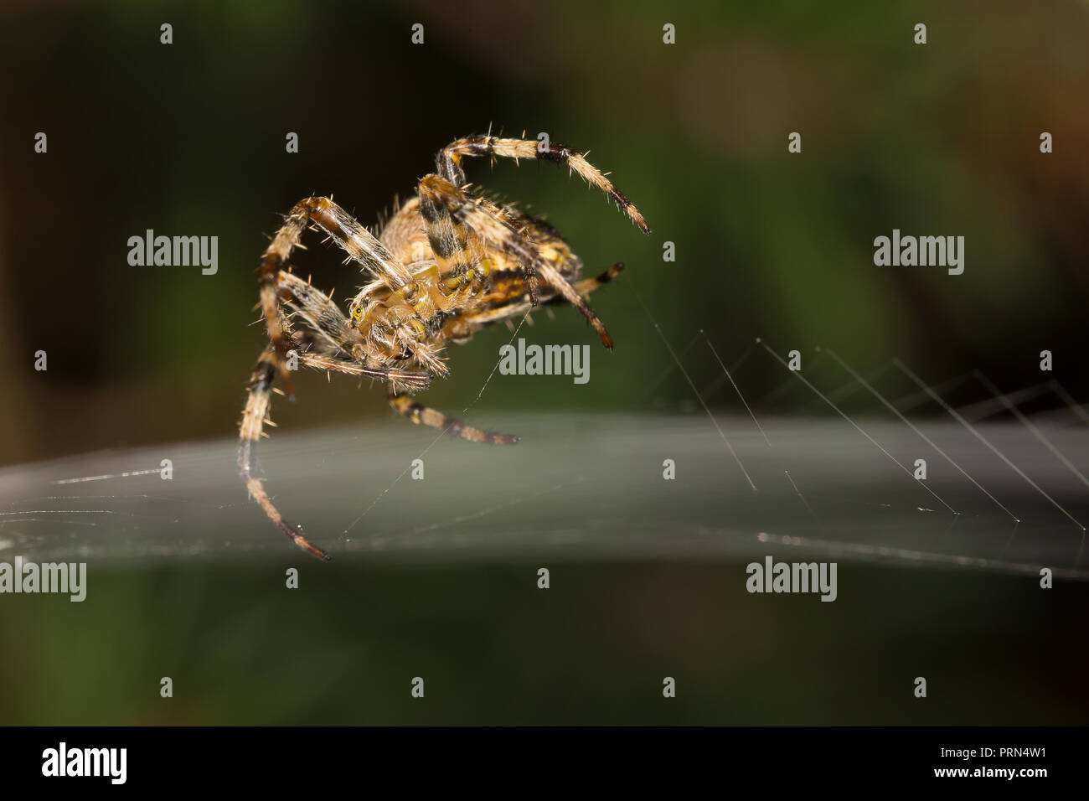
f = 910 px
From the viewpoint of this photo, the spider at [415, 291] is 5 centimeters away.
